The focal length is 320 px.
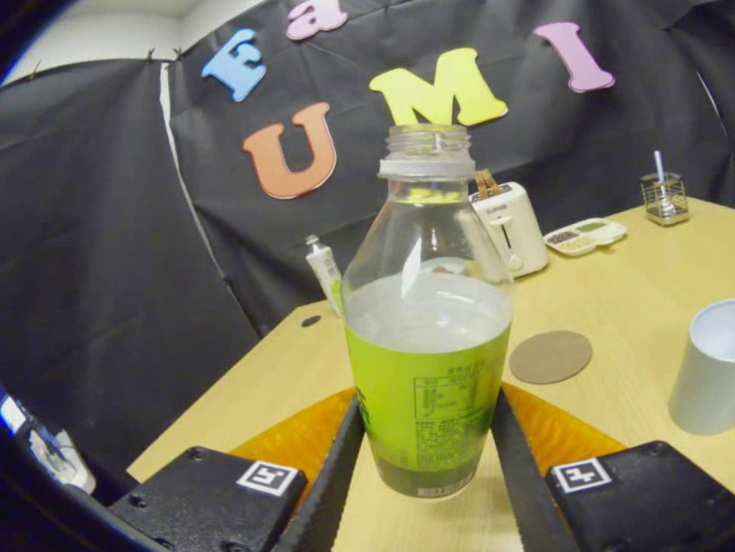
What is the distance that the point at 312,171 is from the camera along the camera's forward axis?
885mm

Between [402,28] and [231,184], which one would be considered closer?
[402,28]

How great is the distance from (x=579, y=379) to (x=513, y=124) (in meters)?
0.741

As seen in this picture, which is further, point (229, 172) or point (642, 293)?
point (229, 172)

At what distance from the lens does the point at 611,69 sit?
0.502 metres

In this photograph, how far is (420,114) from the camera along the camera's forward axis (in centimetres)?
75.8

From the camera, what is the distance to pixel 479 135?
2.362ft

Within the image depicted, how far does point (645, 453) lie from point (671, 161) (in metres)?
1.012

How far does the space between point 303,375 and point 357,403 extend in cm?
38.7

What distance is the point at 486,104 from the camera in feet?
2.264

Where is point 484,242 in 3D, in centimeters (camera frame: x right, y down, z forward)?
(3.9, -1.3, 10.2)

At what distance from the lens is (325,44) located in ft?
2.434

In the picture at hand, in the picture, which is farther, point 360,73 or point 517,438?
point 360,73

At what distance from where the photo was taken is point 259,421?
1.280 ft

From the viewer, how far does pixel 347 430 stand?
110 mm

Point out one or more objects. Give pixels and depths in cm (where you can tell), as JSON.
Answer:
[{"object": "wooden table", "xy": [679, 284], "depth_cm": 25.7}, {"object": "round cork coaster", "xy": [551, 355], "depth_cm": 28.6}, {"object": "white mug", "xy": [729, 364]}]

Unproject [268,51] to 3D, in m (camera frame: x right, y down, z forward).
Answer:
(-0.396, -0.850, 0.781)

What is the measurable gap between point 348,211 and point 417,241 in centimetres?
81.7
